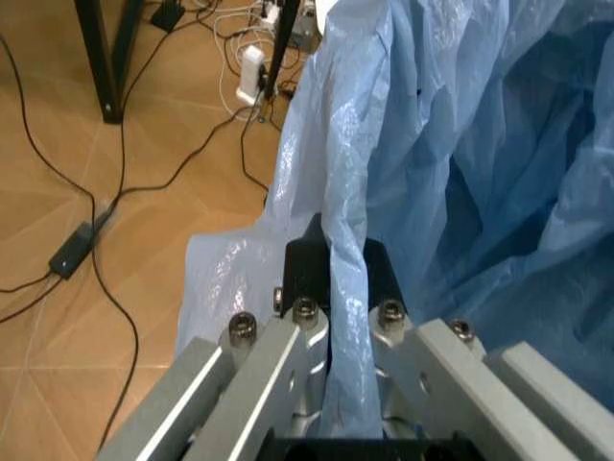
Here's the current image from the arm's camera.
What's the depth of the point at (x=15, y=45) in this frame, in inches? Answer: 45.2 in or so.
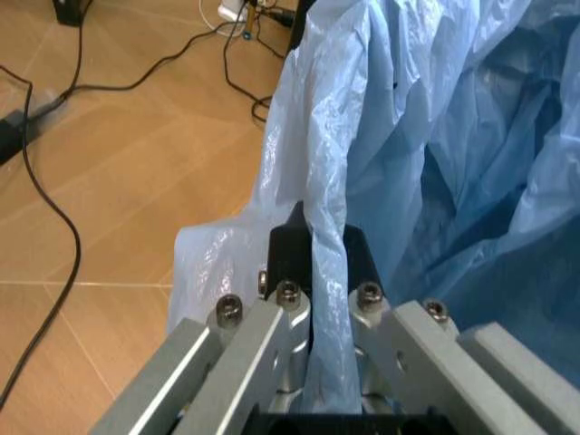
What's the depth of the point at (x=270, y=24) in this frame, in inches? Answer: 45.8 in or so.
